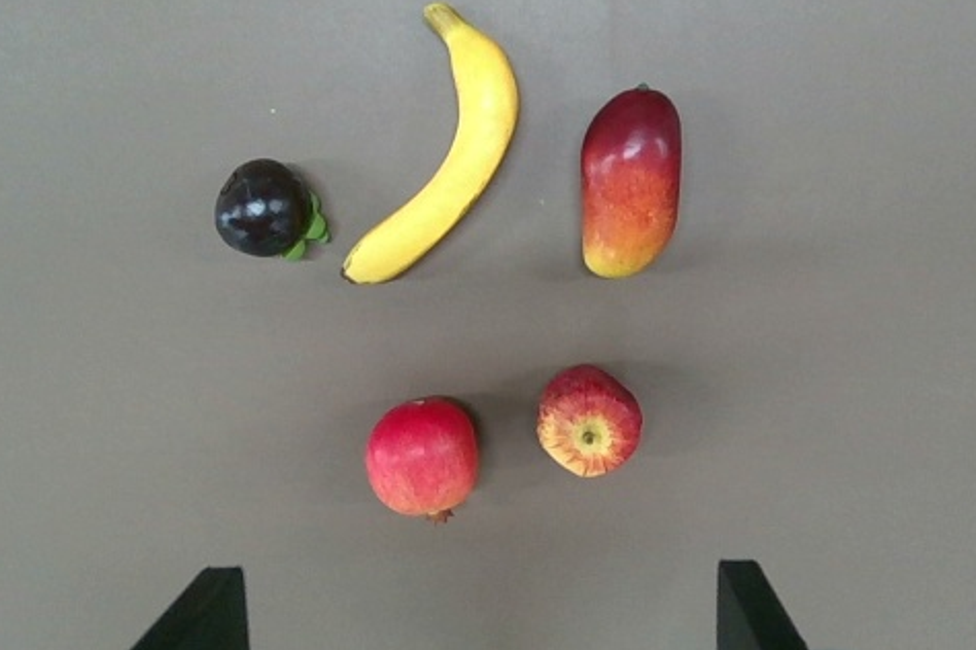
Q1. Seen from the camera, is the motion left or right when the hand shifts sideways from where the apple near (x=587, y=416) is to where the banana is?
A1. left

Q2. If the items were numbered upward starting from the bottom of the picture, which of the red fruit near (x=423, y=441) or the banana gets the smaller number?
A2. the red fruit

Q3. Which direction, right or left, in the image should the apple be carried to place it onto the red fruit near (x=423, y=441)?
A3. left

